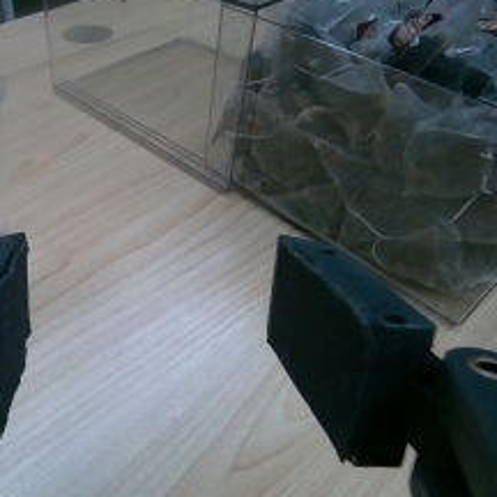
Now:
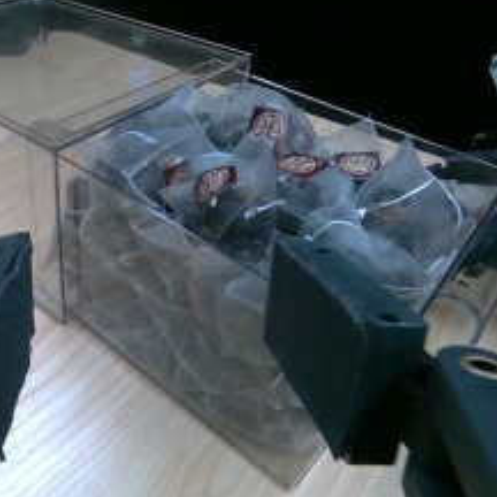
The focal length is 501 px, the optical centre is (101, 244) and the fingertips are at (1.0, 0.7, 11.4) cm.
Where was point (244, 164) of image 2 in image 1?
[444, 10]
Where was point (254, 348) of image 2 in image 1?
[442, 180]
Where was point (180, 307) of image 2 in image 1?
[360, 156]
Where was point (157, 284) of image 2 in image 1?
[339, 136]
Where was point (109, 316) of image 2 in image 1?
[277, 179]
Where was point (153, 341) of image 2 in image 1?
[322, 198]
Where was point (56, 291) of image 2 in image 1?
[223, 162]
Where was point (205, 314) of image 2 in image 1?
[387, 160]
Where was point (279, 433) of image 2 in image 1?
[450, 275]
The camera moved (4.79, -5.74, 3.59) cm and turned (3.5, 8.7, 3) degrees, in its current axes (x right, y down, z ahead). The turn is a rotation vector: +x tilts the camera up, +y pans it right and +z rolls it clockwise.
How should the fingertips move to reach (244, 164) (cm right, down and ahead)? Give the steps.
Match in image 1: (444, 10)
Lens distortion: small
With the camera's turn undone = (444, 10) rotated by (-3.5, -8.7, -3) degrees = (325, 50)
Parallax in y = 50 − 164 = -114 px
Pixels from centre = 50 − 244 = -194 px
Depth = (focal length × move down − pixels from centre × move ahead) ÷ parallax = (501 × (-5.74) − (-194) × 3.59) ÷ (-114) = (-2875.74 − (-696.46)) ÷ (-114) = -2179.28 ÷ (-114) = 19.1 cm
Right of the camera = (x − centre x) × depth ÷ focal length = (244 − 101) × 19.1 ÷ 501 = 5.5 cm
Down from the camera = (y − centre y) × depth ÷ focal length = (164 − 244) × 19.1 ÷ 501 = -3.0 cm
From the fingertips = (right, down, depth) − fingertips = (5.5, -3.0, 19.1) − (1.0, 0.7, 11.4) = (4.5, -3.7, 7.7) cm
If I closed now, would that point be between the fingertips? no
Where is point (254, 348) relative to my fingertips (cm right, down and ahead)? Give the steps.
Match in image 1: (442, 180)
Lens distortion: small
With the camera's turn undone = (442, 180) rotated by (-3.5, -8.7, -3) degrees = (336, 201)
Parallax in y = 201 − 348 = -147 px
Pixels from centre = 201 − 244 = -43 px
Depth = (focal length × move down − pixels from centre × move ahead) ÷ parallax = (501 × (-5.74) − (-43) × 3.59) ÷ (-147) = (-2875.74 − (-154.37)) ÷ (-147) = -2721.37 ÷ (-147) = 18.5 cm
Right of the camera = (x − centre x) × depth ÷ focal length = (254 − 101) × 18.5 ÷ 501 = 5.6 cm
Down from the camera = (y − centre y) × depth ÷ focal length = (348 − 244) × 18.5 ÷ 501 = 3.8 cm
From the fingertips = (right, down, depth) − fingertips = (5.6, 3.8, 18.5) − (1.0, 0.7, 11.4) = (4.6, 3.1, 7.1) cm
If I closed now, would that point be between the fingertips? no
